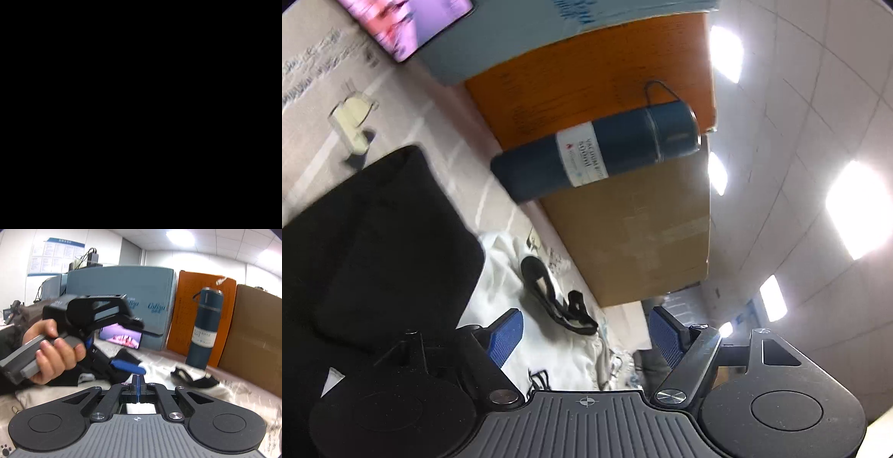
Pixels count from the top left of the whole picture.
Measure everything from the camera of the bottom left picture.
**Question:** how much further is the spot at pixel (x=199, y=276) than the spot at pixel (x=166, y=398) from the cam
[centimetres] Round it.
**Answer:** 26

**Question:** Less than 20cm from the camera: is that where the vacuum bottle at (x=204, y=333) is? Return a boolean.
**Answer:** False

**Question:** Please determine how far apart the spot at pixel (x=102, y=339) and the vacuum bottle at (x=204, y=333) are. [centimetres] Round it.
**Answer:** 34

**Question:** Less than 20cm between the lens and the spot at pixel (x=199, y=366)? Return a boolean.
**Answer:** False

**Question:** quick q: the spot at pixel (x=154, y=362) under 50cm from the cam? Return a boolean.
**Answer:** True

